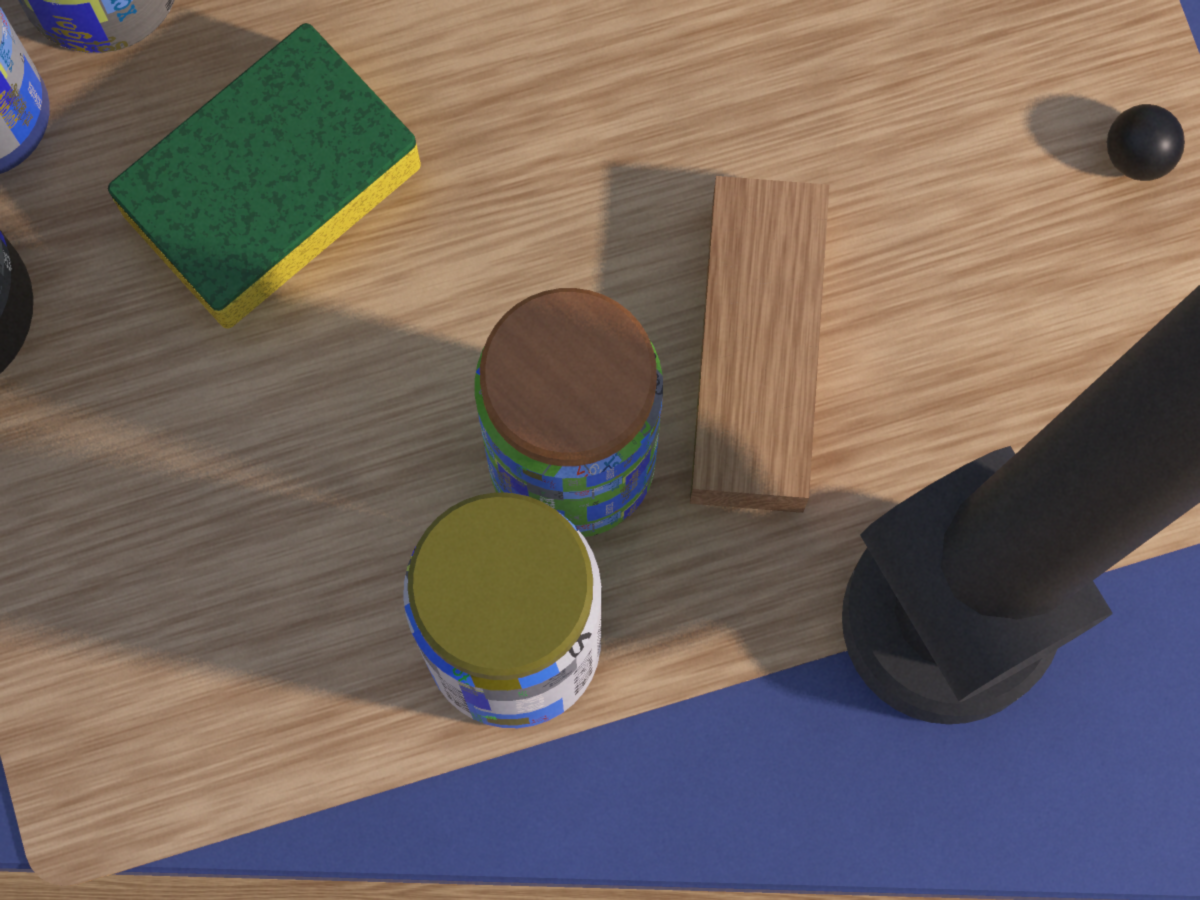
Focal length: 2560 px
<question>Work out how far point (519, 526) is from the camera's viewpoint.</question>
<answer>Maybe 85.6 centimetres.</answer>
<question>Is the ball at (1145, 142) further back in the scene than the jar at (571, 406)? (yes/no)</question>
<answer>Yes</answer>
<question>Give me the depth of the sponge at (266, 175).</question>
<answer>99.4 centimetres or so.</answer>
<question>Estimate the camera's range to point (1099, 579).</question>
<answer>99.5 centimetres, roughly.</answer>
